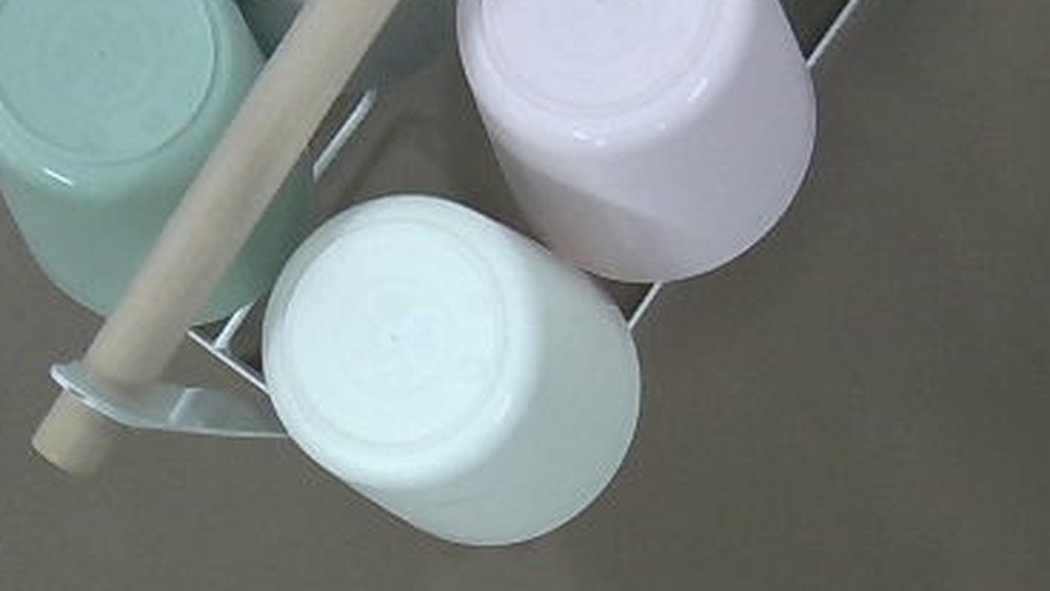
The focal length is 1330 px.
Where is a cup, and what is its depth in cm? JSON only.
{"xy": [637, 72], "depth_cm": 24.4}
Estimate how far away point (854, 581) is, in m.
0.401
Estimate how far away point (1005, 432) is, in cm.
39.3
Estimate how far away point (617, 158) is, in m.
0.251
